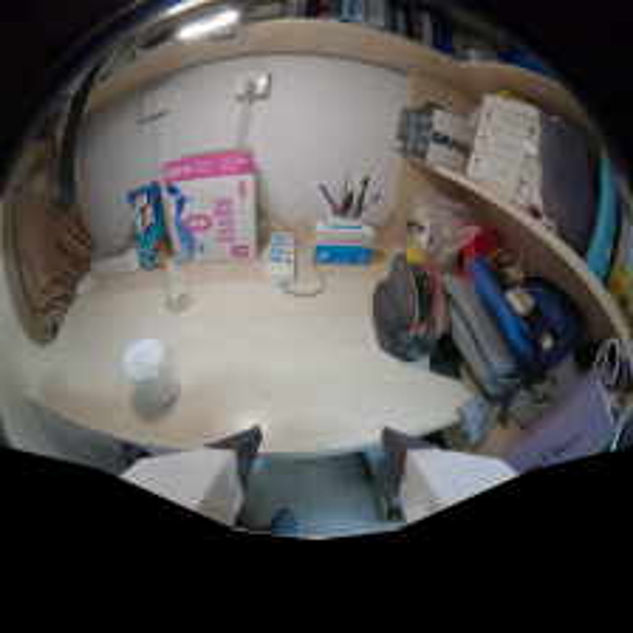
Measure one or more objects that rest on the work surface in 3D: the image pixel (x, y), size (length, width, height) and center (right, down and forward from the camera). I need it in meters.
1. white tissue roll: [148, 363]; [0.074, 0.068, 0.076]; [-0.237, 0.087, 0.299] m

